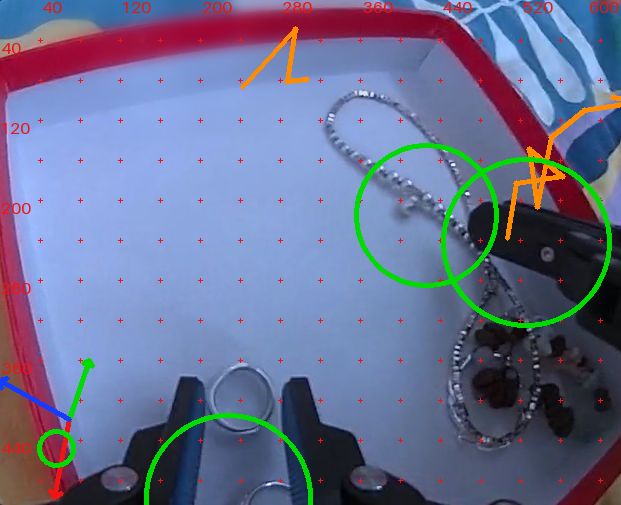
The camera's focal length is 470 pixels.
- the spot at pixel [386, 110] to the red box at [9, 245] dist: 6.5 inches
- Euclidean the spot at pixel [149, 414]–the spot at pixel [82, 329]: 1.3 inches
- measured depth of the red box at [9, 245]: 4.0 inches
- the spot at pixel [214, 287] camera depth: 5.7 inches
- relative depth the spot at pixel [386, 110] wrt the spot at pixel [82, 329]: 3.1 inches
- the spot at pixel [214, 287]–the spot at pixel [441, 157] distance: 4.8 inches
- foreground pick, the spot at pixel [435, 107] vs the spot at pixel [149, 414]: the spot at pixel [149, 414]
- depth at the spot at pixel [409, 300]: 6.5 inches
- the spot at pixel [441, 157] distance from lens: 8.0 inches
